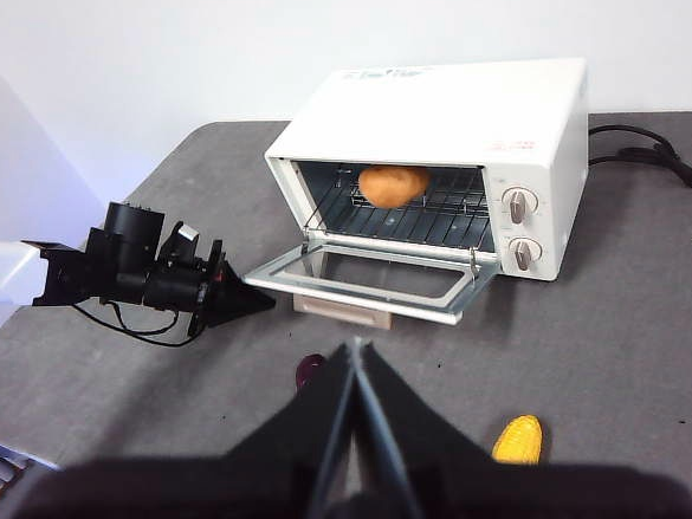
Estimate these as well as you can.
the potato at (394, 183) observed depth (millimeters): 653
pixel (690, 261) observed depth (millimeters): 625
pixel (342, 119) observed depth (millimeters): 683
the cream-white oven at (445, 102) observed depth (millimeters): 642
pixel (146, 407) observed depth (millimeters): 721
the bumpy yellow-orange vegetable at (518, 440) observed depth (millimeters): 506
pixel (167, 338) behind pixel (528, 148) (depth) (millimeters): 264
